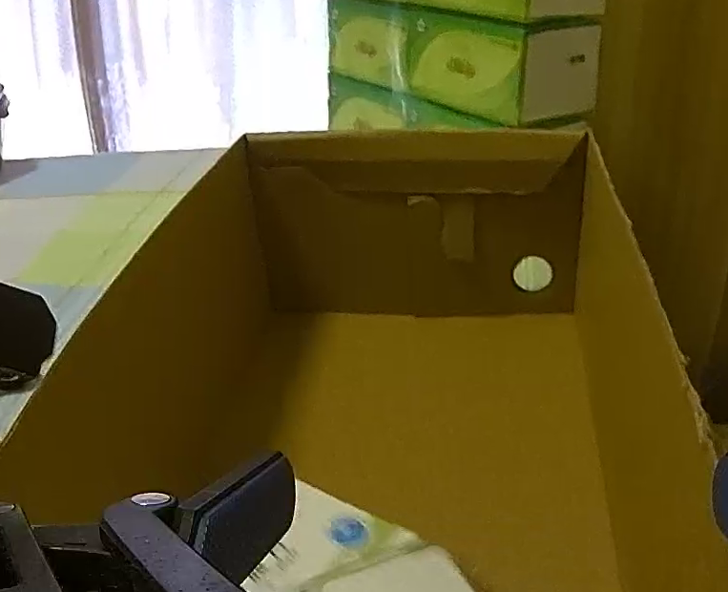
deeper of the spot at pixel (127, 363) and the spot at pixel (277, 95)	spot at pixel (277, 95)
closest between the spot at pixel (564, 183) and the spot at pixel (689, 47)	spot at pixel (564, 183)
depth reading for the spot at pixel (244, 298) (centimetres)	43
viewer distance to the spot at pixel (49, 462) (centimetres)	20
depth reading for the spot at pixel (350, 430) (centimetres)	39
